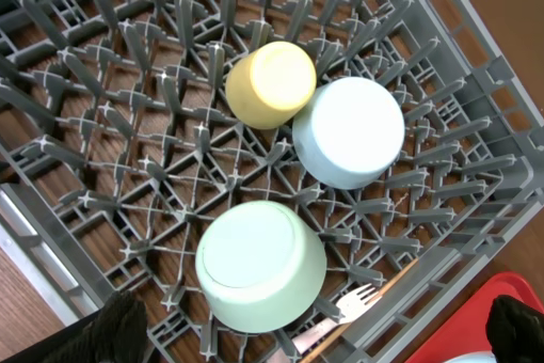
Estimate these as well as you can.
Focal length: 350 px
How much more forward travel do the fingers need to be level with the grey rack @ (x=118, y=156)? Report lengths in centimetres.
Approximately 26.1 centimetres.
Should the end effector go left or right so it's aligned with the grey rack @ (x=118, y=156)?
The grey rack @ (x=118, y=156)? left.
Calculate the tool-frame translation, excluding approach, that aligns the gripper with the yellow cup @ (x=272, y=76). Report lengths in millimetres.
Go 36 millimetres left and 33 millimetres up.
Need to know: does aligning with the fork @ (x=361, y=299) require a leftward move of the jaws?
No.
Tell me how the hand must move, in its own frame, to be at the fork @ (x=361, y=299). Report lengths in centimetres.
It's 4.5 centimetres right, 17.7 centimetres down and 19.4 centimetres forward in the gripper's frame.
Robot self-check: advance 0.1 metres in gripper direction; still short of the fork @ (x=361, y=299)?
Yes.
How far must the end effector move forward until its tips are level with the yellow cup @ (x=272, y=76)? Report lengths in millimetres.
228 millimetres ahead.
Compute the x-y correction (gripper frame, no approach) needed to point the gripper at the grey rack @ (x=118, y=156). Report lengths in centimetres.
Shift 20.2 centimetres left and 4.9 centimetres down.
